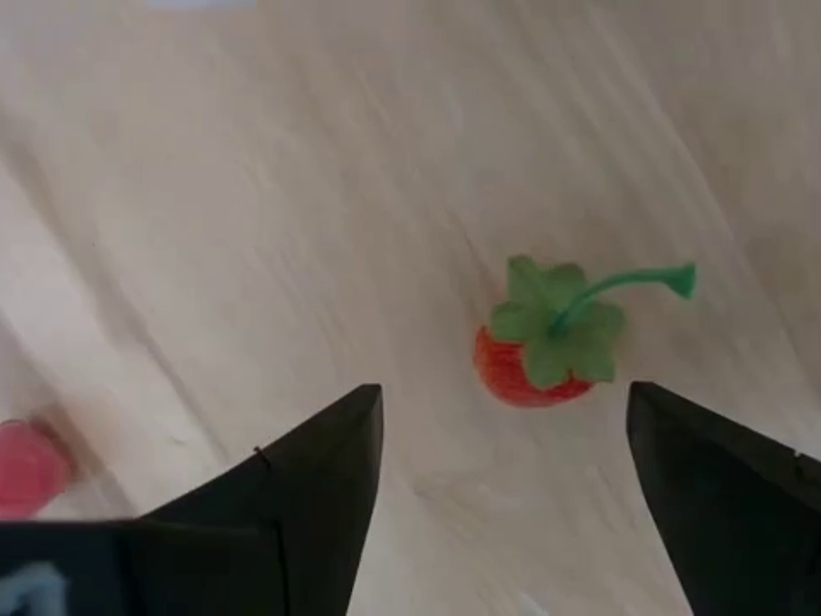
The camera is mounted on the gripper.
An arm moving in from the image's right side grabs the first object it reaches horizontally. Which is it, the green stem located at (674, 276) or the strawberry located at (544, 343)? the green stem
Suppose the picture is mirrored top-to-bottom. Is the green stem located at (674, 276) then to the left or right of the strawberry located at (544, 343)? right
